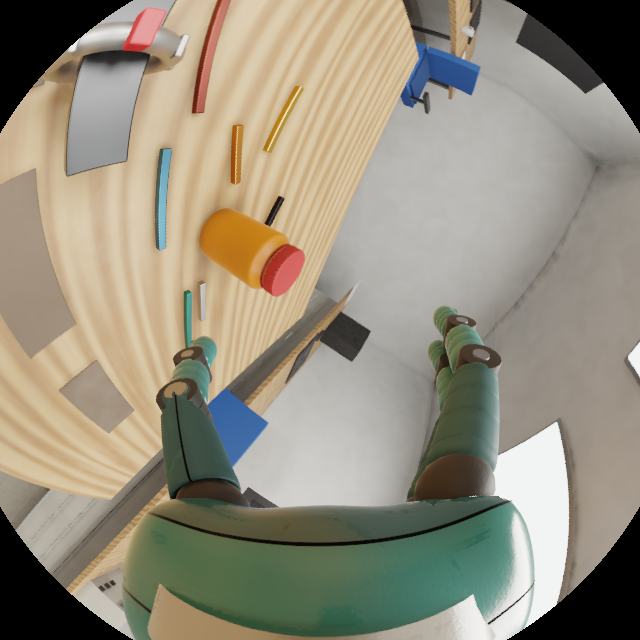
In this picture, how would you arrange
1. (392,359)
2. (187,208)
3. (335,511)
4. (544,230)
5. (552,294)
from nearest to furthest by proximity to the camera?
1. (335,511)
2. (187,208)
3. (552,294)
4. (544,230)
5. (392,359)

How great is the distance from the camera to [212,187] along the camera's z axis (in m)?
0.269

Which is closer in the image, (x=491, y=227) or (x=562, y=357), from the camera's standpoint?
(x=562, y=357)

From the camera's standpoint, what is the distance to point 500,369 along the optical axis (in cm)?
217.9

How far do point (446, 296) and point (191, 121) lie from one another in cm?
357.5

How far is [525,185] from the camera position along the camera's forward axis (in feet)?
5.463

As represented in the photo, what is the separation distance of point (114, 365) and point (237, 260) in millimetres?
283

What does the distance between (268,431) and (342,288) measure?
2601 mm

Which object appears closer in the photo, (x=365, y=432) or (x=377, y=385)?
(x=365, y=432)

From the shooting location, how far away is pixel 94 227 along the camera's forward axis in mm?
141

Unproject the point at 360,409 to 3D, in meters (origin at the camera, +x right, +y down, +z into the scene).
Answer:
(0.582, 1.285, 2.998)

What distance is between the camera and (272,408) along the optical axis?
101.79 inches

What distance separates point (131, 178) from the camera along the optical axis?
150 millimetres

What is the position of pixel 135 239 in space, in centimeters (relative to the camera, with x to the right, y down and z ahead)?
(-23.8, -10.4, 20.5)

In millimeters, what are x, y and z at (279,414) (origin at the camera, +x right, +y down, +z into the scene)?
(-500, 1167, 2560)

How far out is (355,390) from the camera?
3.216 meters

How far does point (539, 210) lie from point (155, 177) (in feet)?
12.364

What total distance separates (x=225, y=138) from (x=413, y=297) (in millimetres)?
3507

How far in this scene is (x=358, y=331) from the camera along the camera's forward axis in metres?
2.756

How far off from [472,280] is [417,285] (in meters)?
0.882

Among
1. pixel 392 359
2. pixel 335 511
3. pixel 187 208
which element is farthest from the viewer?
pixel 392 359

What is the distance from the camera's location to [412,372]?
3.922 meters
